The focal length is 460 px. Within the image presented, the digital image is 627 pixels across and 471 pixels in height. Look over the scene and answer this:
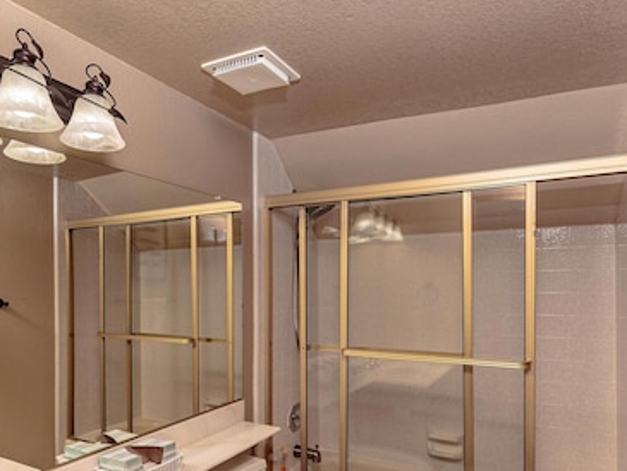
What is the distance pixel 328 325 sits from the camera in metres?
2.78

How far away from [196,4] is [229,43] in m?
0.22

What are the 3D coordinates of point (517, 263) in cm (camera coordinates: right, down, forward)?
(120, 19, 273)

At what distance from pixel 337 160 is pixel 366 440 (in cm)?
177

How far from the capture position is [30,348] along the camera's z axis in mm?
1442

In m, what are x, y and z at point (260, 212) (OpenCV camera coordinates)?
(-0.30, -0.11, 2.61)

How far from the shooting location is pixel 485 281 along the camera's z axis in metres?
2.82

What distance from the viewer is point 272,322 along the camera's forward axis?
2.54 m

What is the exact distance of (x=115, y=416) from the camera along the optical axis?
66.5 inches

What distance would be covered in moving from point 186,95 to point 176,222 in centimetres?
56

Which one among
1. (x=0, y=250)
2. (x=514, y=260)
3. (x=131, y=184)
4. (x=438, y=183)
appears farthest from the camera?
(x=514, y=260)

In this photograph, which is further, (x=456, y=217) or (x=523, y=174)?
(x=456, y=217)

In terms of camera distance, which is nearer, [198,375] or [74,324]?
[74,324]

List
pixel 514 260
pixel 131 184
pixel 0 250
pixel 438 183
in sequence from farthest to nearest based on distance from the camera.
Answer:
pixel 514 260, pixel 438 183, pixel 131 184, pixel 0 250

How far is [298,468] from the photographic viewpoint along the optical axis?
260 cm

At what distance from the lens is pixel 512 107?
2.22 metres

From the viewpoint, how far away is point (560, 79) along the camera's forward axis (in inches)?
78.8

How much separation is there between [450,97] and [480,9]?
63 cm

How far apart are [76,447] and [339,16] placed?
167 cm

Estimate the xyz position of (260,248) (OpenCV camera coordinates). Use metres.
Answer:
(-0.30, 0.09, 2.57)

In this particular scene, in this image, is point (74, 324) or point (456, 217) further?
point (456, 217)

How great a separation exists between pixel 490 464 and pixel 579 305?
1.07 meters

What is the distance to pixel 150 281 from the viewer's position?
199 cm
